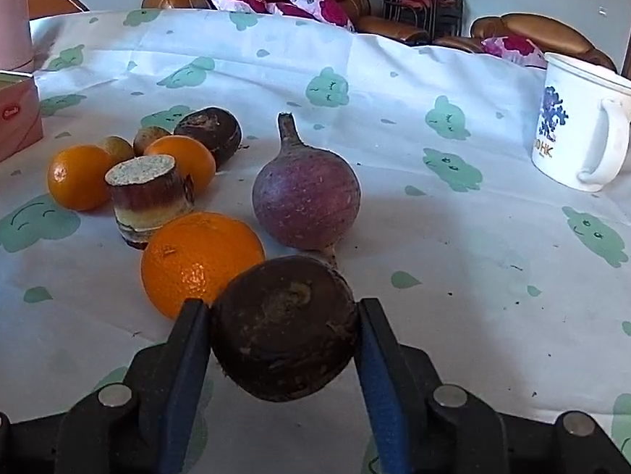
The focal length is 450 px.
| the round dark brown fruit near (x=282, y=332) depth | 10 cm |
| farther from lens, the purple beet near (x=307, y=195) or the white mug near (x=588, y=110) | the white mug |
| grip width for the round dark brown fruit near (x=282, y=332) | 4 cm |
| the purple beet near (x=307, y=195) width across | 5 cm |
